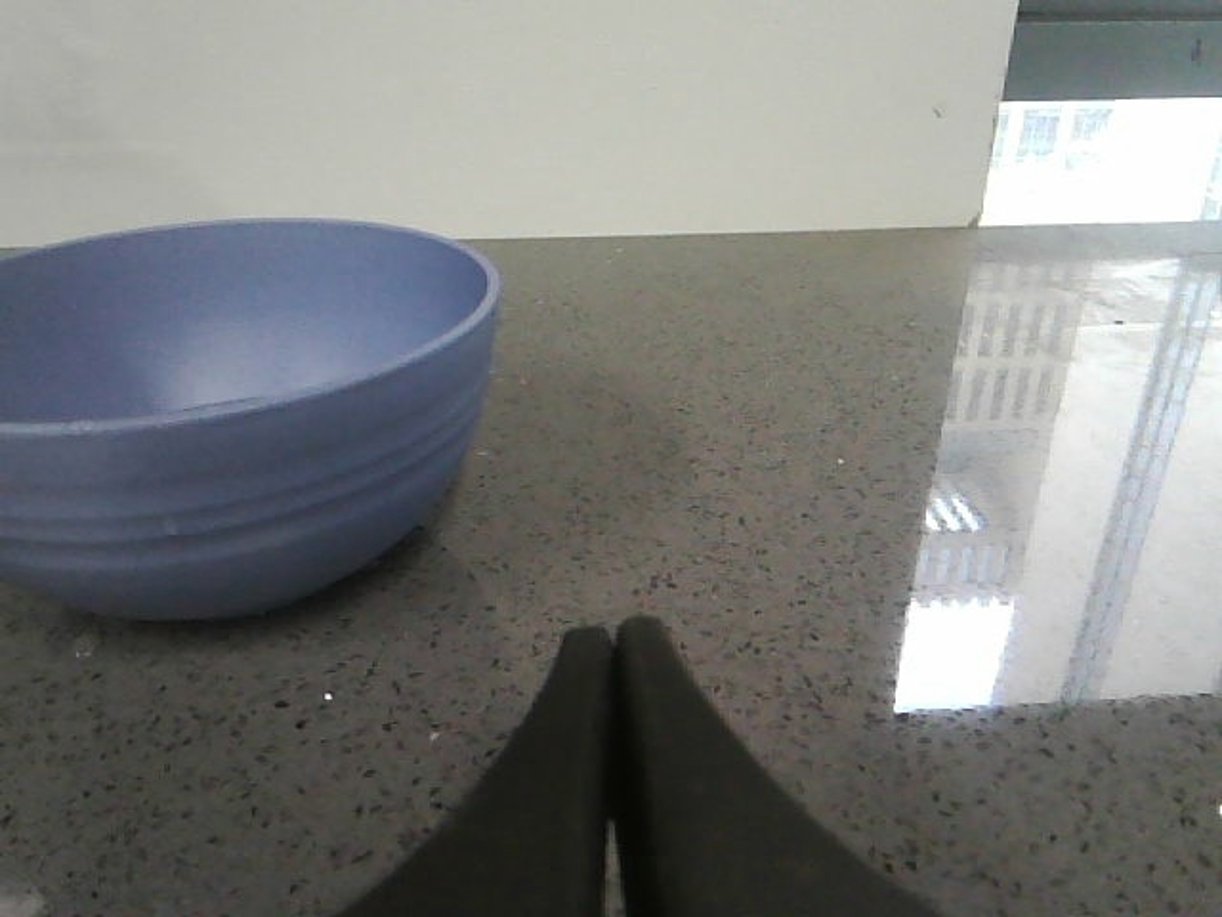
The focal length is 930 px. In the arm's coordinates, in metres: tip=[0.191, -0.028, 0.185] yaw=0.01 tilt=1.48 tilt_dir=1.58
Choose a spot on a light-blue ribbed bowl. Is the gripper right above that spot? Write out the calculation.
Light-blue ribbed bowl: pixel (220, 409)
Going straight down, the gripper lands: below the image
Error right in the image ≈ -0.072 m
Error up in the image ≈ 0.068 m
Image right, in the arm's axes = (cos(yaw), sin(yaw)) = (cos(0.01), sin(0.01)) = (1.000, 0.010)
Image up, in the arm's axes = (-sin(yaw), cos(yaw)) = (-0.010, 1.000)
Move = error right × image right + error up × image up = -0.072 × (1.000, 0.010) + 0.068 × (-0.010, 1.000) = (-0.073, 0.067) m
New position = tip + move = (0.191, -0.028) + (-0.073, 0.067) = (0.118, 0.039) m
Distance to move = √((-0.073)² + 0.067²) = 0.099 m
Lined up (within 0.02 m)? 0.099 ≥ 0.02, so no
